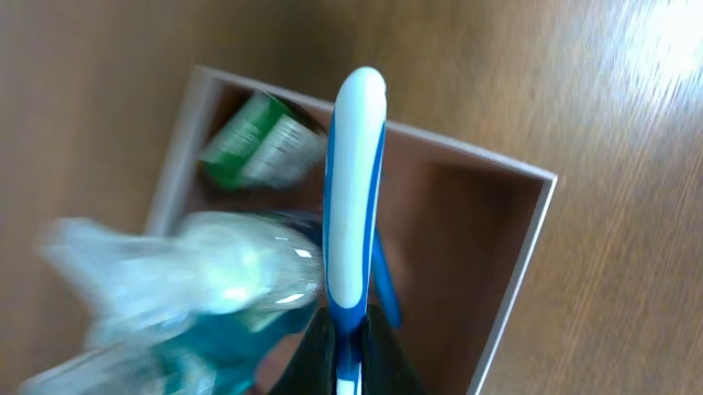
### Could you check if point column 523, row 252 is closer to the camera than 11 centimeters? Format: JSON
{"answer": false}

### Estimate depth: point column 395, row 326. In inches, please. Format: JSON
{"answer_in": 10.3}

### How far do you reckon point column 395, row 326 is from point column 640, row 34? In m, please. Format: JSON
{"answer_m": 0.259}

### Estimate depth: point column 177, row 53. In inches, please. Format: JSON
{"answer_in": 12.2}

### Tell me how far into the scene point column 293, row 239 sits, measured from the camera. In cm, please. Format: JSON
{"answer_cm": 18.0}

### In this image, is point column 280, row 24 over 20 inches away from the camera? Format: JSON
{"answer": false}

